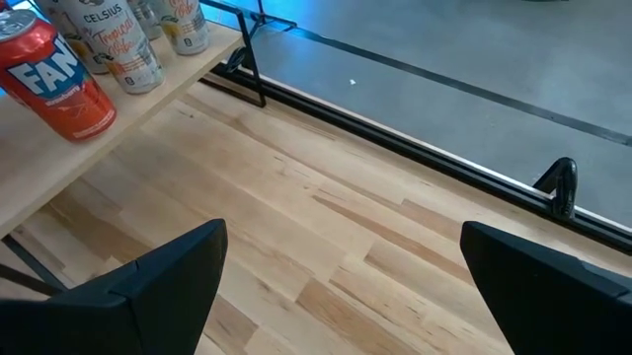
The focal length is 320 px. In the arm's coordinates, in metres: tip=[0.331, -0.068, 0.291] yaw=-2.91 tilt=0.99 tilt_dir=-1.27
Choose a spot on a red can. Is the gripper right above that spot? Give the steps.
Red can: pixel (46, 80)
Going straight down, the gripper lands at: (358, 351)
Offset right in the image ≈ -0.274 m
Offset up in the image ≈ 0.192 m
Image right, in the arm's axes = (cos(yaw), sin(yaw)) = (cos(-2.91), sin(-2.91)) = (-0.973, -0.230)
Image up, in the arm's axes = (-sin(yaw), cos(yaw)) = (0.230, -0.973)
Move = offset right × image right + offset up × image up = -0.274 × (-0.973, -0.230) + 0.192 × (0.230, -0.973) = (0.311, -0.124) m
Goal = tip + move = (0.331, -0.068) + (0.311, -0.124) = (0.642, -0.192) m
Length of the move = √(0.311² + (-0.124)²) = 0.335 m
Lined up (within 0.02 m)? 0.335 ≥ 0.02, so no
